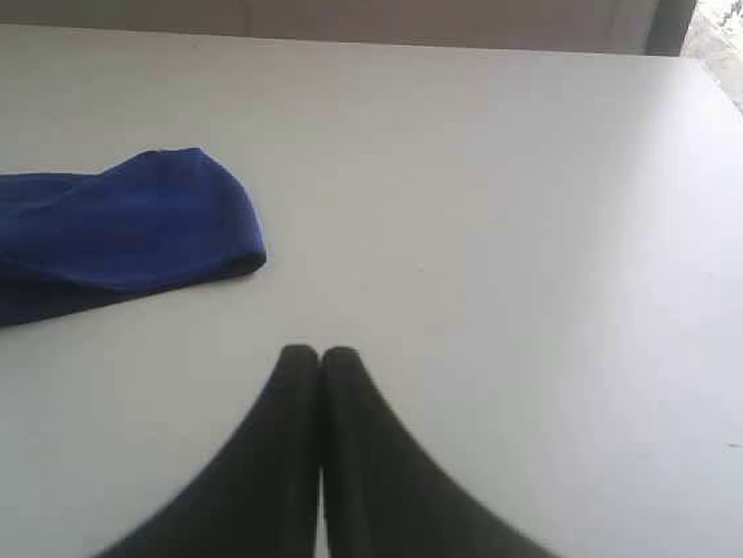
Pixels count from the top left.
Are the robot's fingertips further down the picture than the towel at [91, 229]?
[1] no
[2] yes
[2] yes
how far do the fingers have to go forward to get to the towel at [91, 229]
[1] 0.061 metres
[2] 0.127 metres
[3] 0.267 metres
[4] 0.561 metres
[3] 0.267 metres
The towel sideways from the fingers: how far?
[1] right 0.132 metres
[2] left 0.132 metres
[2] left 0.132 metres
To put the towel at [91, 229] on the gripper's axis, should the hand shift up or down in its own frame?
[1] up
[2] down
[2] down
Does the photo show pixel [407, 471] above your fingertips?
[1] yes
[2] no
[2] no
